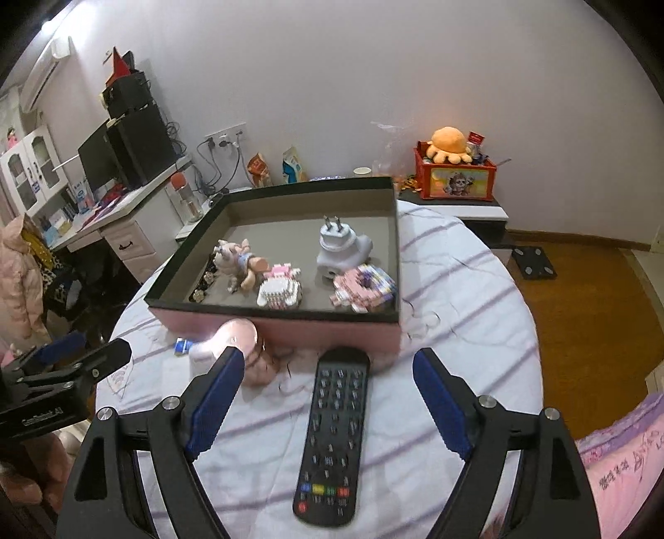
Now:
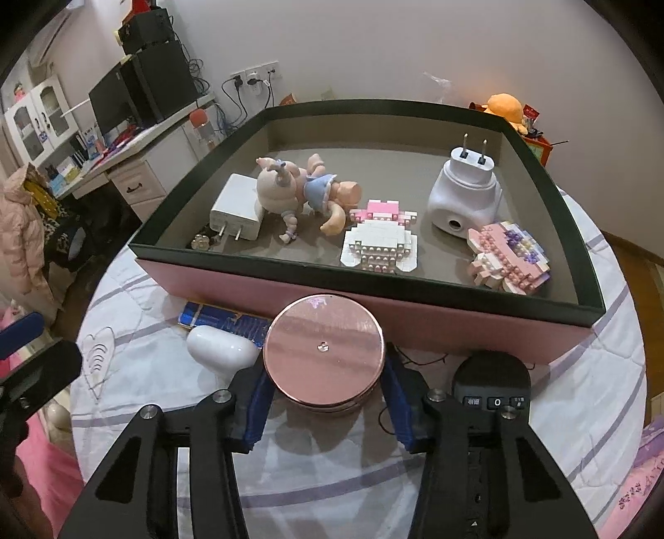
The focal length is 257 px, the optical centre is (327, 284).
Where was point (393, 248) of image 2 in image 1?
[281, 292]
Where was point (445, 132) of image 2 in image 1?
[349, 198]
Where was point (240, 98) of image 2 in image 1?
[214, 159]
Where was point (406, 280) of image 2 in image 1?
[269, 309]
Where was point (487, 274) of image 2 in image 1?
[339, 302]
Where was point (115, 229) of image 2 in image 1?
[108, 283]
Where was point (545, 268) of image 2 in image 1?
[386, 291]
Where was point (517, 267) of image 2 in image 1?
[359, 295]
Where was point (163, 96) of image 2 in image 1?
[146, 160]
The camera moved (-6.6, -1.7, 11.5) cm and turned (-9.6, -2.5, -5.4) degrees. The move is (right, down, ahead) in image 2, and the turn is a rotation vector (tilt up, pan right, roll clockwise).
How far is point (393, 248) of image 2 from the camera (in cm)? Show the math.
In image 1: (281, 292)
Lens distortion: small
Without the rotation = (281, 292) rotated by (9.6, 2.5, 5.4) degrees = (294, 245)
Shift in x = 294 - 393 = -99 px
Pixels from centre = 294 - 327 = -33 px
Depth = (focal length · move right - pixels from centre · move ahead) / shift = (257 · (-6.6) - (-33) · 11.5) / (-99) = (-1696.2 - (-379.5)) / (-99) = -1316.7 / (-99) = 13.3 cm
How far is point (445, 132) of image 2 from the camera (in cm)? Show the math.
In image 1: (349, 198)
Lens distortion: too large to triangulate
Depth ≈ 22.1 cm
